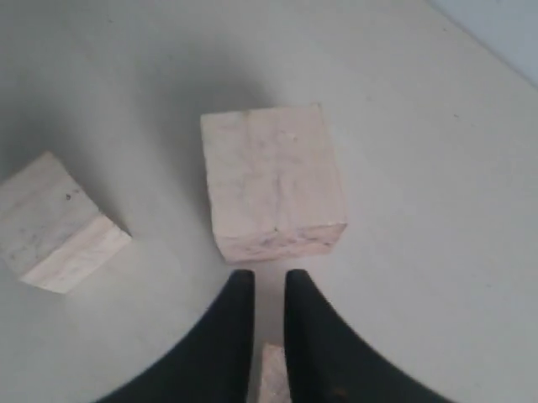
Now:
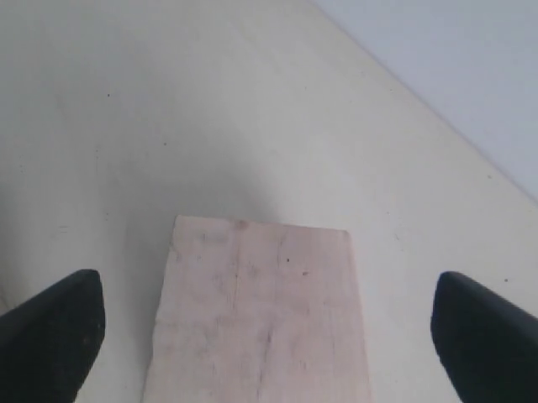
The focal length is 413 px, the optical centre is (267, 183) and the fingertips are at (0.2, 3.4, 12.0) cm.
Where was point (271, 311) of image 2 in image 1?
[277, 166]
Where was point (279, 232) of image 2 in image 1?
[273, 114]
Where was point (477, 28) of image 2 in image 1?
out of view
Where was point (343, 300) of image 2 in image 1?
[322, 152]
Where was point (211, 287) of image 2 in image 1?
[235, 158]
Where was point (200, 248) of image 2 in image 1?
[222, 134]
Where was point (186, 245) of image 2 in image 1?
[212, 134]
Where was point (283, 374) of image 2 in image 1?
[291, 200]
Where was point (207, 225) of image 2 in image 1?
[223, 119]
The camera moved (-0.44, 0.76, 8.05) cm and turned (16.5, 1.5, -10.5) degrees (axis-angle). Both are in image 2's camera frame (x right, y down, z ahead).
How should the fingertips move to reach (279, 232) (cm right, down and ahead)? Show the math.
Same point in image 1: (273, 114)
Lens distortion: small, but there's too little parallax to triangulate reliably
Estimated depth ≈ 17.4 cm
Right of the camera = (x - centre x) * depth / focal length = (279 - 267) * 17.4 / 413 = 0.5 cm
Down from the camera = (y - centre y) * depth / focal length = (232 - 183) * 17.4 / 413 = 2.1 cm
Offset = (right, down, depth) - fingertips = (0.5, 2.1, 17.4) - (0.2, 3.4, 12.0) = (0.3, -1.3, 5.4) cm
Would closing now pinch that exact spot? no
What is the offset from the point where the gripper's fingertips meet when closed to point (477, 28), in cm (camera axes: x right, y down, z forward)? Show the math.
Same point in image 1: out of view, so can't triangulate
Estimated depth ≈ 27.6 cm
Right of the camera ≈ 13.8 cm
Down from the camera ≈ -10.3 cm
Offset = (right, down, depth) - fingertips = (13.8, -10.3, 27.6) - (0.2, 3.4, 12.0) = (13.6, -13.7, 15.6) cm
Would closing now pinch that exact spot? no
